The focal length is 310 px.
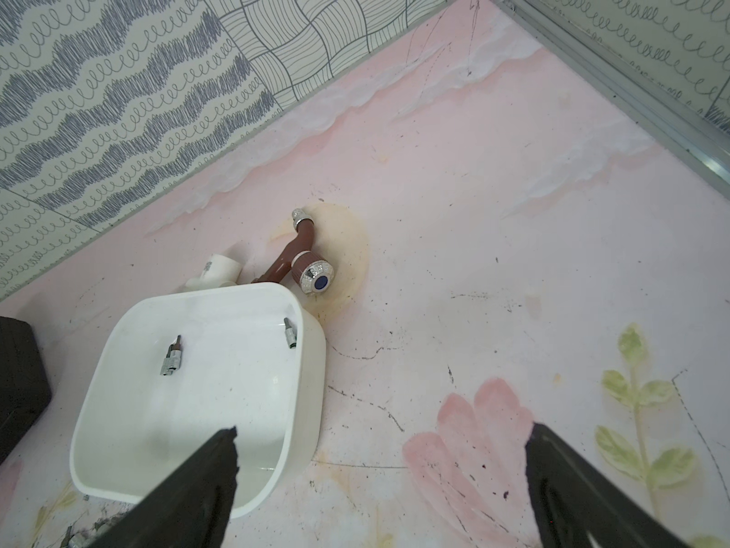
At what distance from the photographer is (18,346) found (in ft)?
1.548

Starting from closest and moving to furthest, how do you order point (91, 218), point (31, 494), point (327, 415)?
1. point (327, 415)
2. point (31, 494)
3. point (91, 218)

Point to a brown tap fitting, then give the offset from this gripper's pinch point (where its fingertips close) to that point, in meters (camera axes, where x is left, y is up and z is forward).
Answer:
(305, 256), offset (0.065, 0.065, 0.222)

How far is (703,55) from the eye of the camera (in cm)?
26.7

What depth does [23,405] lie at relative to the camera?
0.417 m

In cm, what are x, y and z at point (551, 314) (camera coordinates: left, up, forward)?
(-15.1, -3.0, 24.2)

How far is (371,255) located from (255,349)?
157mm

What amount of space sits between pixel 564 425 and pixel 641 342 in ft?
0.260

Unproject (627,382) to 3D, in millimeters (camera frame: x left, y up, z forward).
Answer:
(-184, -71, 209)

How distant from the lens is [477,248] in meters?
0.286

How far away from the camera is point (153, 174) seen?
537mm

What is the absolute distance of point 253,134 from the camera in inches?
19.54

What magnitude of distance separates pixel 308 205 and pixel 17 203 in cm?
49.1

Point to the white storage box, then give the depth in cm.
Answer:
(190, 403), 34.6 cm

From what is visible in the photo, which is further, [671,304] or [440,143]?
[440,143]

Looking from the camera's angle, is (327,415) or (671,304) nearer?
(671,304)

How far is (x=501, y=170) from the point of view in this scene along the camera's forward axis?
306 millimetres

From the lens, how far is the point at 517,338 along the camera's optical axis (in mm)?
246

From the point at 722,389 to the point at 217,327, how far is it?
43.9cm
